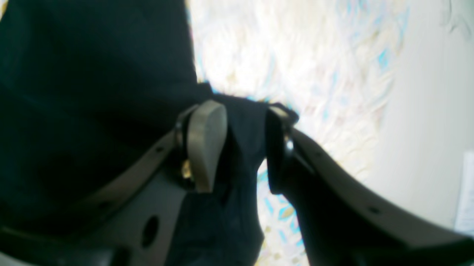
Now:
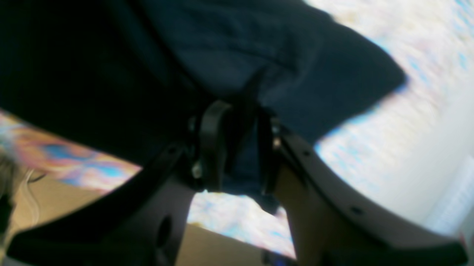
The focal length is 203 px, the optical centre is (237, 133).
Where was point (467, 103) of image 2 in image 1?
[408, 106]
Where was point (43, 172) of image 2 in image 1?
out of view
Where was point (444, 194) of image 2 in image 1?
[452, 202]
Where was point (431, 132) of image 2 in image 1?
[384, 145]
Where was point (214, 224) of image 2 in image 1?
out of view
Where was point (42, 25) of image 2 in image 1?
out of view
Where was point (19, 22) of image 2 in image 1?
out of view
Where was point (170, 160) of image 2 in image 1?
on the gripper
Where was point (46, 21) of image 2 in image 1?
out of view
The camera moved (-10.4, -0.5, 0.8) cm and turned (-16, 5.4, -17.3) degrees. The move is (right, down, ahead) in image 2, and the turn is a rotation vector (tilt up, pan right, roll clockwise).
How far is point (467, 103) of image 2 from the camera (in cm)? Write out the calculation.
Same point in image 1: (408, 106)
Lens distortion: too large to triangulate
Depth: about 28.5 cm
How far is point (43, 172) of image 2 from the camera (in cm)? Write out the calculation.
Same point in image 1: out of view, so can't triangulate
Depth: about 16.9 cm
